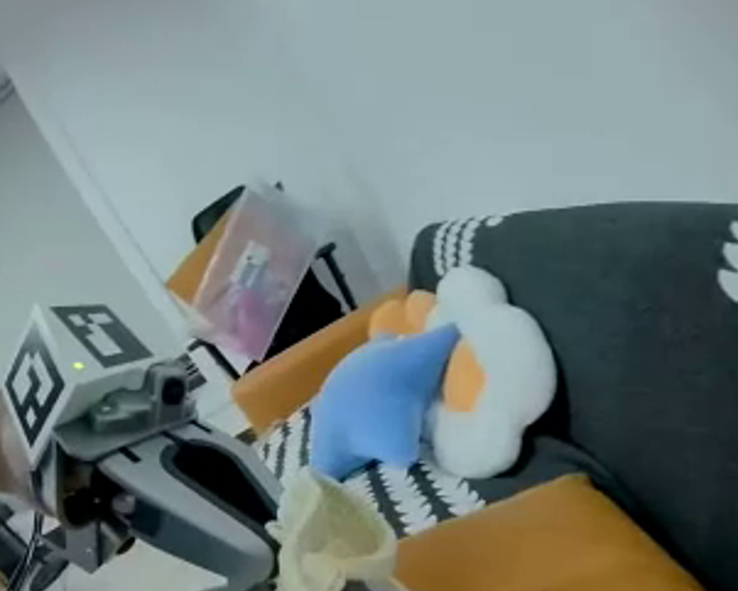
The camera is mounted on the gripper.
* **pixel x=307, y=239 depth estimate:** 131.7 centimeters
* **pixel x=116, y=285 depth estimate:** 164.8 centimeters
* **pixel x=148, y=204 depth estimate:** 164.7 centimeters
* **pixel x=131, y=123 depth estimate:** 159.6 centimeters
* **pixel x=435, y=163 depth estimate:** 75.9 centimeters
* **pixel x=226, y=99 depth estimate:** 164.7 centimeters
